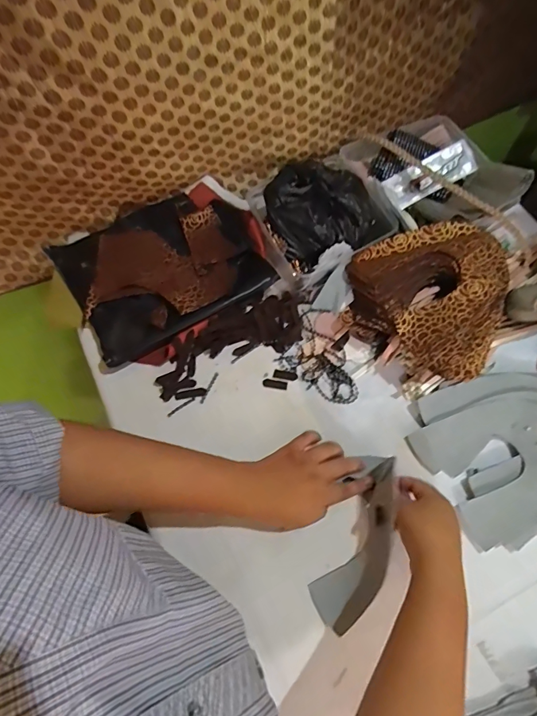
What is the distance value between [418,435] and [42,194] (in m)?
0.572

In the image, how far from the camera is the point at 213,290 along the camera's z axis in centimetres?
53.2

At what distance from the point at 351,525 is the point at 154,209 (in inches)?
19.85

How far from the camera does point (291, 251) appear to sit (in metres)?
0.531

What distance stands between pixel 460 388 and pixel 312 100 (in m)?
0.429

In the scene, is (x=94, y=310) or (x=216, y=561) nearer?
(x=216, y=561)

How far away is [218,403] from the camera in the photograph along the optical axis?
0.503 meters

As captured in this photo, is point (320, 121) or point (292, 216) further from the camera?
point (320, 121)

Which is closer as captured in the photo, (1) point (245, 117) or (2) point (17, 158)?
(2) point (17, 158)

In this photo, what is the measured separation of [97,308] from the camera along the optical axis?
0.528 meters

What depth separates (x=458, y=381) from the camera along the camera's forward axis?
49.4 centimetres

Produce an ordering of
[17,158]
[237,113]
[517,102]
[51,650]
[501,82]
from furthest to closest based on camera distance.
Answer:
[517,102]
[501,82]
[237,113]
[17,158]
[51,650]

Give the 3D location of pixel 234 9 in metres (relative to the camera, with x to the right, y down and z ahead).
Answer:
(-0.035, -0.364, 0.424)

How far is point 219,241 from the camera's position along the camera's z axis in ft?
1.882

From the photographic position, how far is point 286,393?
0.510 m

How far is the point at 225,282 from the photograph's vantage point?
536mm

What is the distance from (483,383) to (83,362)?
0.730 metres

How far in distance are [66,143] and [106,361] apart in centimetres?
26.2

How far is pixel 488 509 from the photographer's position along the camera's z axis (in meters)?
0.443

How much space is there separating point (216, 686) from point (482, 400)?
1.334 feet

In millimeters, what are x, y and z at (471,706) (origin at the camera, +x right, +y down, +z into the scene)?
(191, 328, 382)

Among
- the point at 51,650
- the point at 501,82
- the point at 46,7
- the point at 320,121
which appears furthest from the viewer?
the point at 501,82

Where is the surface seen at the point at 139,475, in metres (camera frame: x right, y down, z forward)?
(-0.108, 0.099, 0.340)
